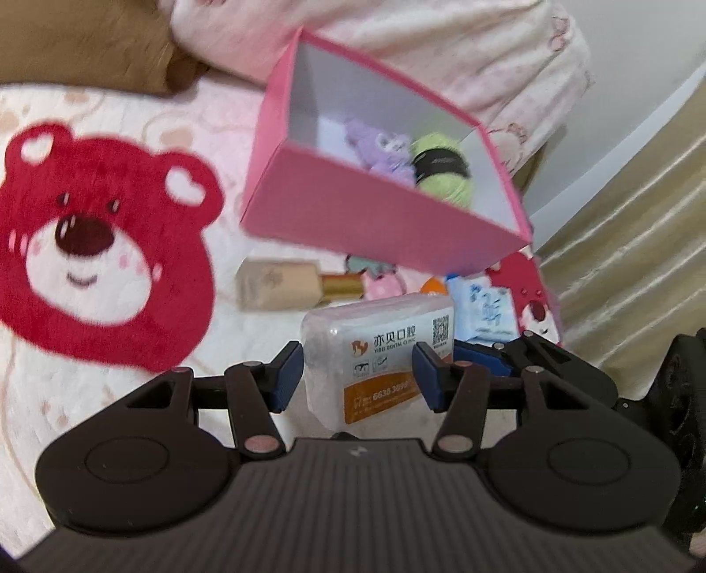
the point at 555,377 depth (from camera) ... 8.4 cm
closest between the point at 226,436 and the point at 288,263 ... The point at 226,436
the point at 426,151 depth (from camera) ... 40.2 cm
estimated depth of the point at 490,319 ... 37.9 cm
